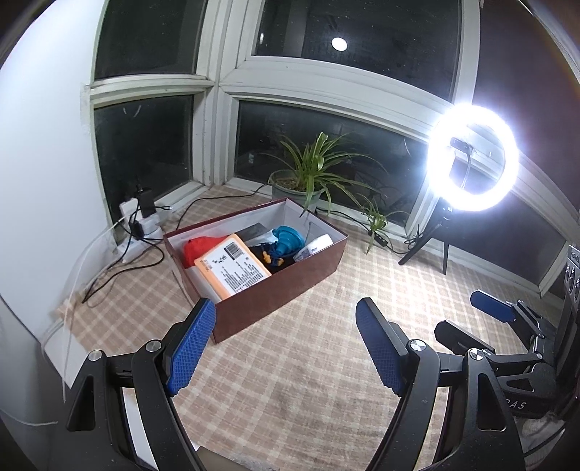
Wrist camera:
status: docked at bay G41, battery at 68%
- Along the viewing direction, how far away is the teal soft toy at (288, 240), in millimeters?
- Roughly 424 millimetres.
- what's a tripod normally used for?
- holding a light or camera steady
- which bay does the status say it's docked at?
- G41
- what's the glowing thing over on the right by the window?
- a ring light
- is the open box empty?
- no, it has things inside
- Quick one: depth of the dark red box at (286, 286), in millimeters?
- The dark red box at (286, 286) sits about 368 millimetres away.
